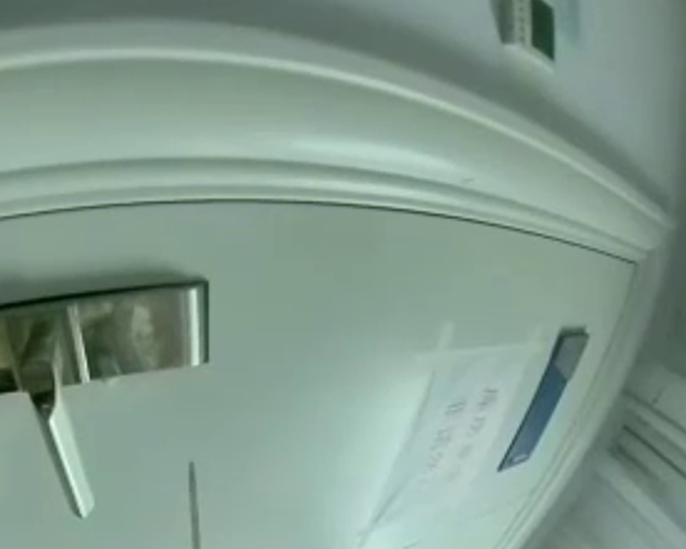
**depth check: the plate at (1, 341) beyond point (137, 368)?**
no

**Please tell me the depth of point (304, 122) as seen from the camera. No need to be exact.**
I'd say 28 centimeters.

**Along the viewing direction, how far away is point (237, 135)? No need to be exact.**
About 26 centimeters.

